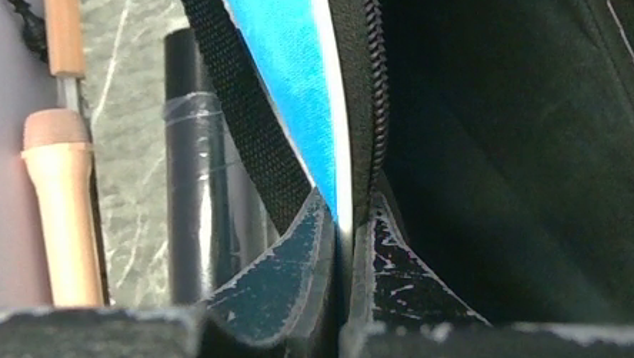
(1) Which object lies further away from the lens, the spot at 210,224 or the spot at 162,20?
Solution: the spot at 162,20
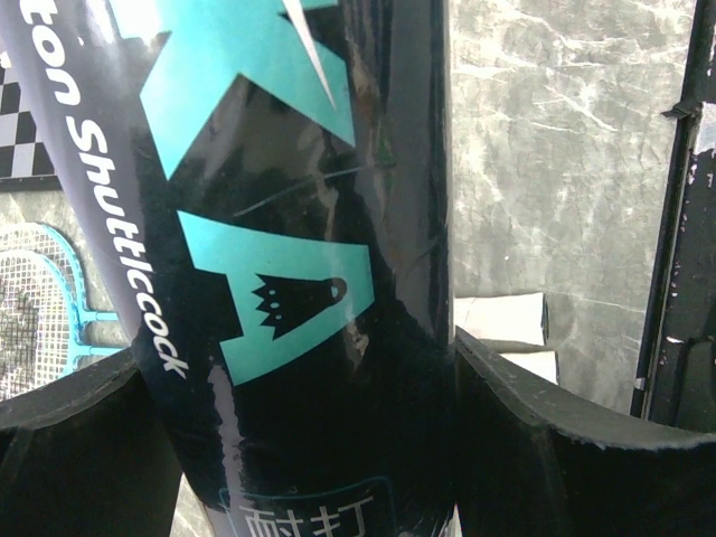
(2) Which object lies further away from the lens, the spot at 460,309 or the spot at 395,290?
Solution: the spot at 460,309
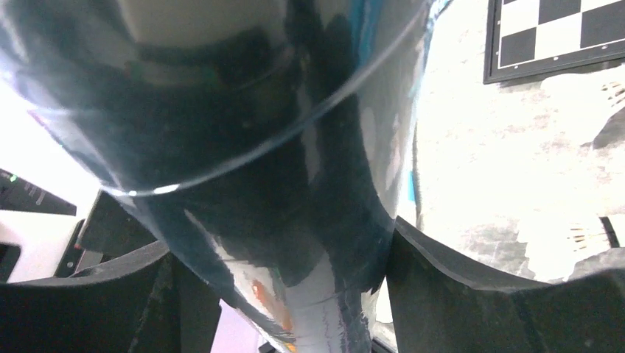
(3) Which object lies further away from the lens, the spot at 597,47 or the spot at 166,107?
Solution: the spot at 597,47
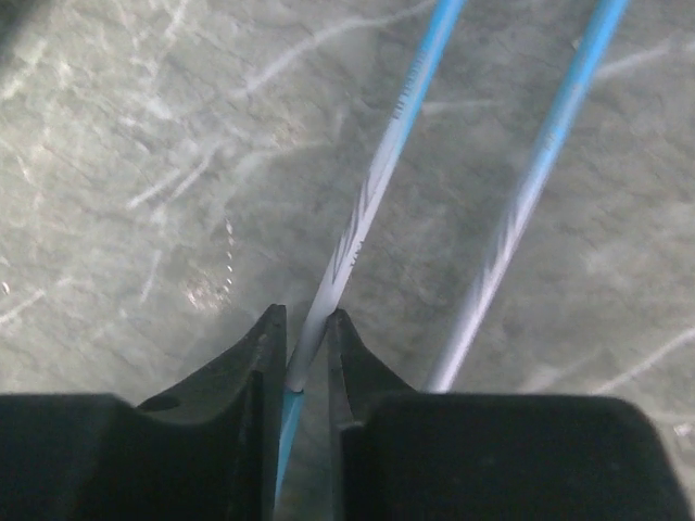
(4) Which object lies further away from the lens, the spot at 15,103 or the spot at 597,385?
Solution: the spot at 15,103
